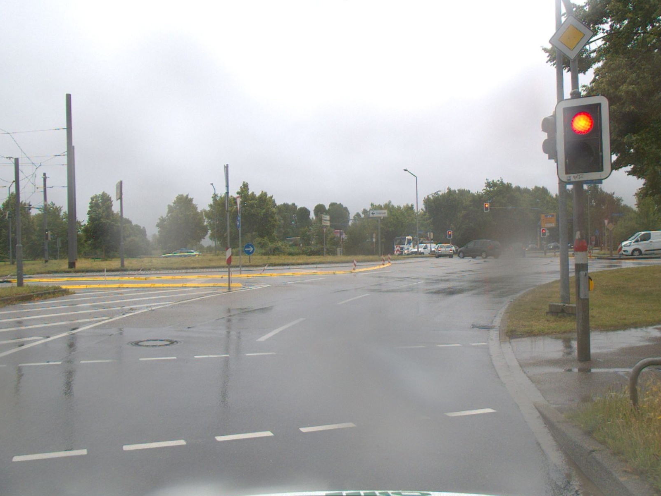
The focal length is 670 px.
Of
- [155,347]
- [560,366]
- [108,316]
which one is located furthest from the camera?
[108,316]

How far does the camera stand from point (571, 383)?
7.17 metres

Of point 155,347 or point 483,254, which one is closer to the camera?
point 155,347

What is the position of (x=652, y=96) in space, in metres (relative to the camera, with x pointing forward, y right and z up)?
(17.47, 8.52, 3.83)

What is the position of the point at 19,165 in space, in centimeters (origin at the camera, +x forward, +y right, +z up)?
(1869, -864, 218)

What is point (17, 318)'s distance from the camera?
13439 millimetres

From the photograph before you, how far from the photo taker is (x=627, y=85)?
15.4 metres

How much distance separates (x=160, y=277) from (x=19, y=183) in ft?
27.3

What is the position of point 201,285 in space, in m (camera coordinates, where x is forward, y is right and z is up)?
(21.88, -4.22, -1.17)

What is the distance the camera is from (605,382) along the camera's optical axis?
7.23 m

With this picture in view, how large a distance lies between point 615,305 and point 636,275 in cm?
1063

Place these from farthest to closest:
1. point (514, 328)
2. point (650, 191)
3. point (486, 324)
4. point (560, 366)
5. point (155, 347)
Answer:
point (650, 191), point (486, 324), point (514, 328), point (155, 347), point (560, 366)

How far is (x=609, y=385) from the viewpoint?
692 cm

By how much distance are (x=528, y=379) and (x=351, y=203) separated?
126ft

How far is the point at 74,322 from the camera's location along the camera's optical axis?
492 inches

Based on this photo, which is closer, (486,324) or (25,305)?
(486,324)

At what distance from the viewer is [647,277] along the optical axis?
23.2 meters

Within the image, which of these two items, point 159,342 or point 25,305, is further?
point 25,305

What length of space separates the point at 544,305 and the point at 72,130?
2798cm

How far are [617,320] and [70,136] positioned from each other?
3016 cm

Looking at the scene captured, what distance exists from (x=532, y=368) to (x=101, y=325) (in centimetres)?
784

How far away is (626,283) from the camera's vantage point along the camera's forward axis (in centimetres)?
2033

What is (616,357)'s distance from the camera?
862 cm
